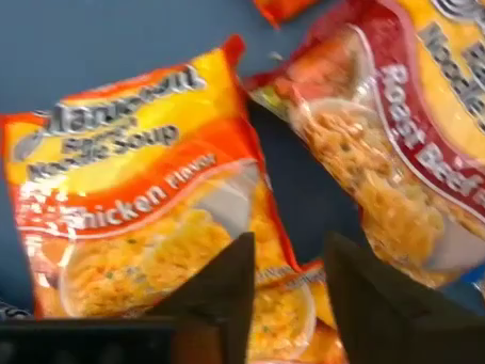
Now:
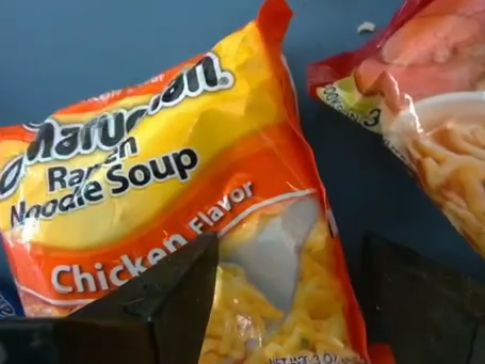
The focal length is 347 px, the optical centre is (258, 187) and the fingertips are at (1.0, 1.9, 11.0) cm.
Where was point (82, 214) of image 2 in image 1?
[92, 168]
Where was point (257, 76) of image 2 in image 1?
[222, 83]
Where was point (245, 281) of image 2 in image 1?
[211, 221]
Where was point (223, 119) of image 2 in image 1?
[197, 108]
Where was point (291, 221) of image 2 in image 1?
[242, 179]
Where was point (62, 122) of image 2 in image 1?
[70, 105]
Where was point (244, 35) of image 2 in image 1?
[213, 57]
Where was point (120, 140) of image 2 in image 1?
[121, 119]
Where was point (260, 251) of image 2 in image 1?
[221, 199]
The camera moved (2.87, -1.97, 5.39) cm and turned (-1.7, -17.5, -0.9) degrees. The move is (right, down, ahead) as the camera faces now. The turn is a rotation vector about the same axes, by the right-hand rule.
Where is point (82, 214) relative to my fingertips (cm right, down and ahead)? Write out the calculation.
In image 1: (92, 168)
Lens distortion: small
Corrected for the turn = (92, 168) rotated by (1.7, 17.5, 0.9) degrees = (209, 158)
Shift in x = 209 - 82 = 127 px
Pixels from centre = 209 - 258 = -49 px
Depth = (focal length · move right - pixels from centre · move ahead) / shift = (347 · 2.87 - (-49) · 5.39) / 127 = (995.89 - (-264.11)) / 127 = 1260 / 127 = 9.9 cm
Right of the camera = (x - centre x) · depth / focal length = (82 - 258) · 9.9 / 347 = -5.0 cm
Down from the camera = (y - centre y) · depth / focal length = (214 - 187) · 9.9 / 347 = 0.8 cm
From the fingertips = (right, down, depth) - fingertips = (-5.0, 0.8, 9.9) - (1.0, 1.9, 11.0) = (-6.0, -1.1, -1.1) cm
Between the fingers? no
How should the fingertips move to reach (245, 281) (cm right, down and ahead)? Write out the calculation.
In image 1: (211, 221)
Lens distortion: small
Corrected for the turn = (211, 221) rotated by (1.7, 17.5, 0.9) degrees = (317, 211)
Shift in x = 317 - 245 = 72 px
Pixels from centre = 317 - 258 = 59 px
Depth = (focal length · move right - pixels from centre · move ahead) / shift = (347 · 2.87 - 59 · 5.39) / 72 = (995.89 - 318.01) / 72 = 677.88 / 72 = 9.4 cm
Right of the camera = (x - centre x) · depth / focal length = (245 - 258) · 9.4 / 347 = -0.4 cm
Down from the camera = (y - centre y) · depth / focal length = (281 - 187) · 9.4 / 347 = 2.5 cm
From the fingertips = (right, down, depth) - fingertips = (-0.4, 2.5, 9.4) - (1.0, 1.9, 11.0) = (-1.4, 0.6, -1.6) cm
Between the fingers? yes
